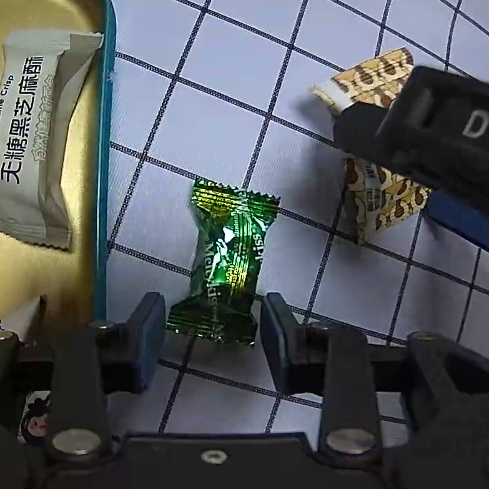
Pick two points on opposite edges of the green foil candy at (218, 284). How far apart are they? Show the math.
Physical size ≈ 5.6 cm
Edge pixels: (208, 340), (236, 188)
Size in the image = sqrt((236 - 208)^2 + (340 - 188)^2) = 155 px
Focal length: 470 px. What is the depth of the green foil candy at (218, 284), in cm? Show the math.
Distance from the camera = focal length * physical size / size in the image = 470 * 5.6 / 155 = 17.0 cm
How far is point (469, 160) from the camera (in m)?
0.082
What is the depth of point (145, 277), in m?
0.170
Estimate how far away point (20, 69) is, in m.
0.150
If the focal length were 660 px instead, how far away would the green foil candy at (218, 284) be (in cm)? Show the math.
Distance from the camera = focal length * physical size / size in the image = 660 * 5.6 / 155 = 23.8 cm
